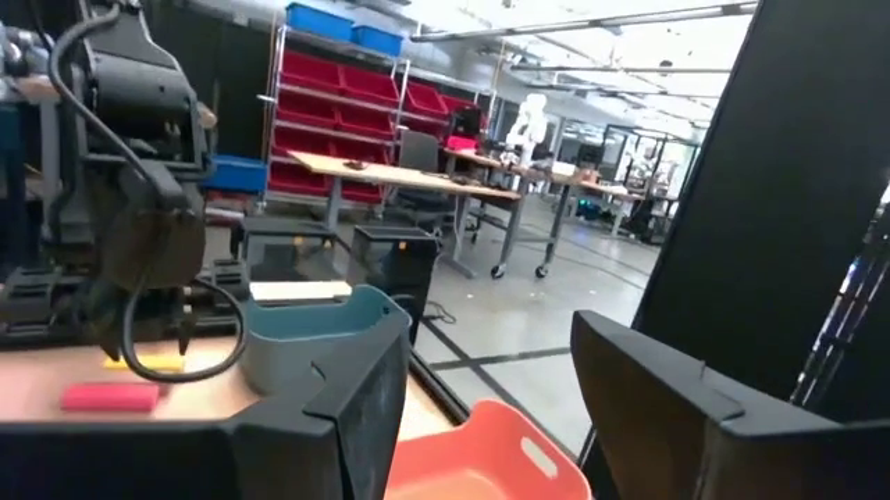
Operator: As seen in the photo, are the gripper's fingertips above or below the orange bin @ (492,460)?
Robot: above
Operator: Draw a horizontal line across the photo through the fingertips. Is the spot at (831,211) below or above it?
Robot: above
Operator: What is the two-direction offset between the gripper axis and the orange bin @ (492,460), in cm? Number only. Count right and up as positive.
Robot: (3.3, -28.9)
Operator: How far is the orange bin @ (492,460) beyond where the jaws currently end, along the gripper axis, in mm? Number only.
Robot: 243
